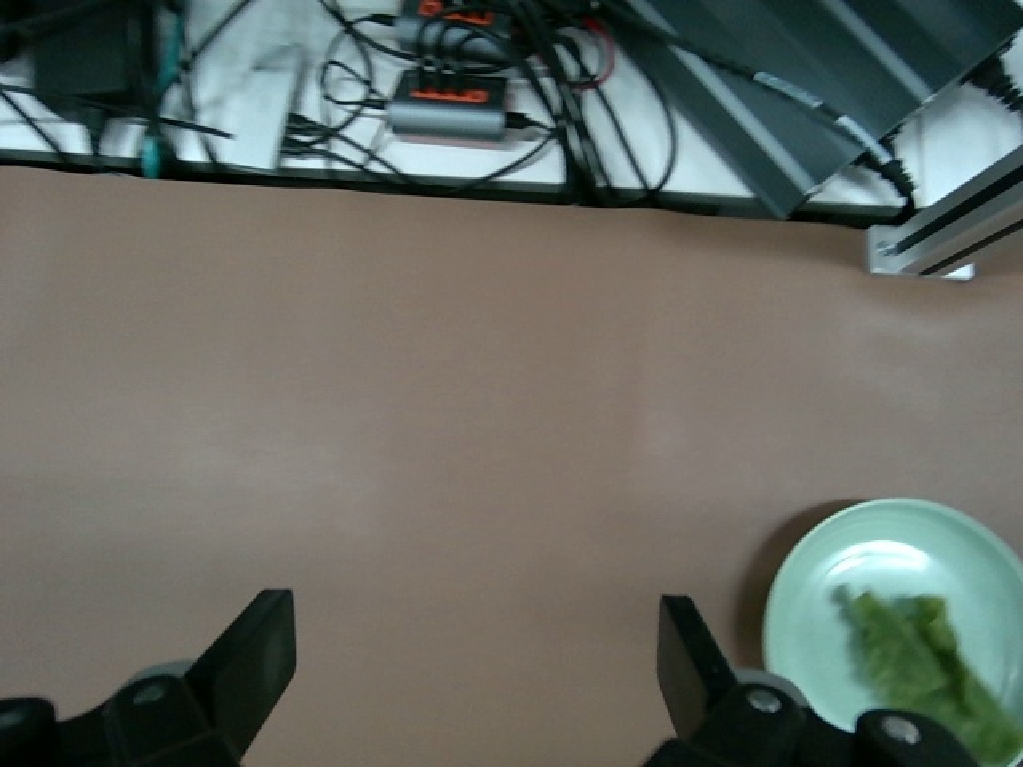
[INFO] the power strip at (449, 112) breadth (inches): 1.7
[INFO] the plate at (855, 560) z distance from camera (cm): 43.7
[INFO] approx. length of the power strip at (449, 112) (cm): 9.1
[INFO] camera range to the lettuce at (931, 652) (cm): 42.1
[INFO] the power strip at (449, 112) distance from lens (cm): 48.3
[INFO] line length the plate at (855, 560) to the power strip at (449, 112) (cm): 45.0
